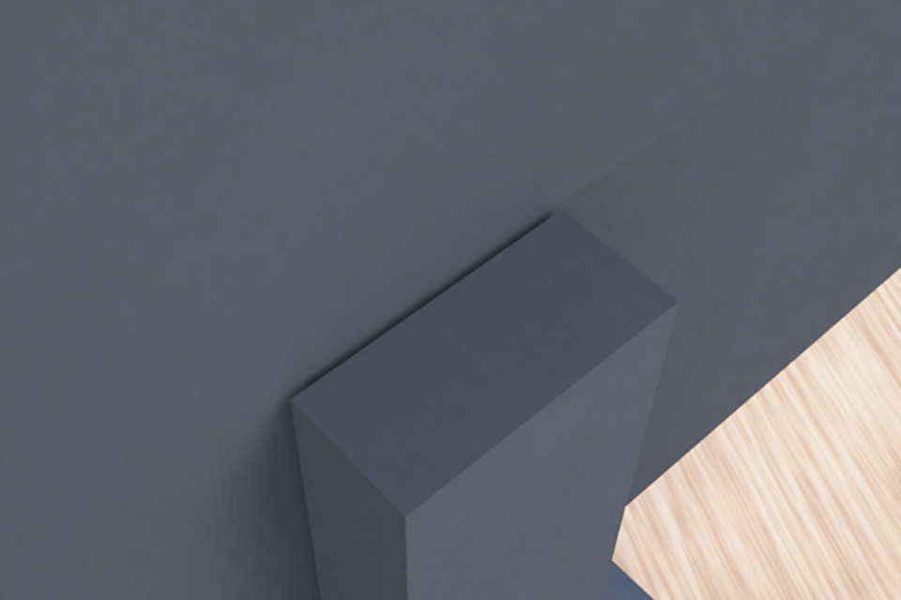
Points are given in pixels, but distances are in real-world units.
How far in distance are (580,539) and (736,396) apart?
0.443ft

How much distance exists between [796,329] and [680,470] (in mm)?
151

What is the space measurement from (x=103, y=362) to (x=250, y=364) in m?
0.026

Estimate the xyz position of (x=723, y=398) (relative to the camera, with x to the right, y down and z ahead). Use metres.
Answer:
(0.075, 0.027, 0.348)

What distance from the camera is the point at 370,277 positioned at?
0.582ft

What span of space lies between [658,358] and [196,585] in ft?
0.267

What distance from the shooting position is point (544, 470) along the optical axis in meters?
0.196

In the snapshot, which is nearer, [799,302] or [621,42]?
[621,42]

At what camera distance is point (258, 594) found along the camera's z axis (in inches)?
8.51

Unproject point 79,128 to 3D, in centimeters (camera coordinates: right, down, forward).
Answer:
(-3.6, -1.7, 12.2)

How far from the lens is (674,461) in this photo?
1.158ft

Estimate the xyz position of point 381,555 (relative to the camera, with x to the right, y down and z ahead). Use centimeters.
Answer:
(-1.0, 3.8, 18.7)

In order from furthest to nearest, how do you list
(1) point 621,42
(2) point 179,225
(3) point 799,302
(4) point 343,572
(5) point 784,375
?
(5) point 784,375 → (3) point 799,302 → (4) point 343,572 → (1) point 621,42 → (2) point 179,225

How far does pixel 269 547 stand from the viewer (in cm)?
20.8

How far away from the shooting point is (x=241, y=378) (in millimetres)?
170

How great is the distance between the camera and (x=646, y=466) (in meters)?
0.336

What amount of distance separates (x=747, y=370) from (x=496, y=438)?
18.7cm

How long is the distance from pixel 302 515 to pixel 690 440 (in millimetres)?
168

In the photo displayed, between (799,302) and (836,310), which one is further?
(836,310)

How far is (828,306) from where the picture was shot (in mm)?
366

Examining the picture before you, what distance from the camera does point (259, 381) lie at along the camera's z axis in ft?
0.570

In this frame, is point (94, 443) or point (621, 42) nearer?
point (94, 443)

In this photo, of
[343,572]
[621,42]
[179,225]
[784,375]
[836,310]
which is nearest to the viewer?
[179,225]
